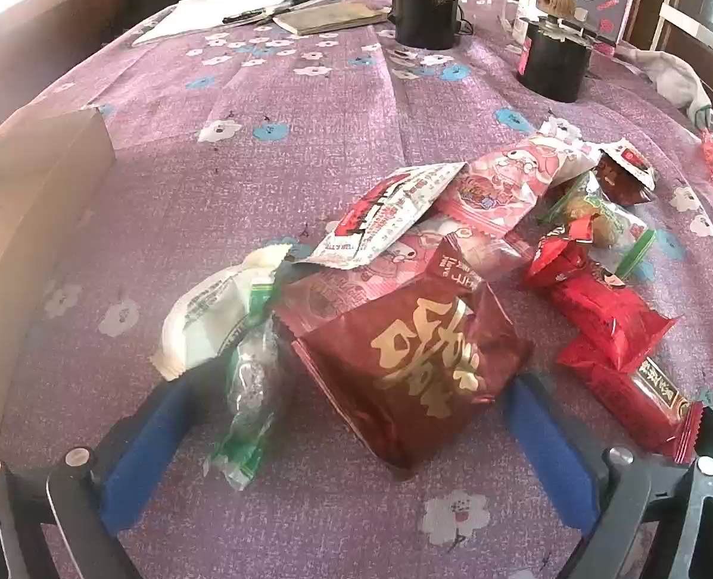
What's the range from the camera to the surface at (628, 426)? A rough figure will do. -> about 4 inches
How far away does the surface at (44, 370) sit from the point where this was shot? A rough figure will do. -> about 4 inches
Which of the surface at (550, 56) and the surface at (75, 51) is the camera farther from? -> the surface at (75, 51)
Tell me if the surface at (409, 406) is farther away than the surface at (416, 89). -> no
If I drew a straight line from the surface at (44, 370) to the surface at (416, 89), how long would it be? A rough figure will do. -> about 10 inches
need distance the surface at (409, 406) to the surface at (257, 527)
A rough figure will do. -> about 2 inches
Let me know the depth of the surface at (257, 527). A rough figure will do. -> about 3 inches
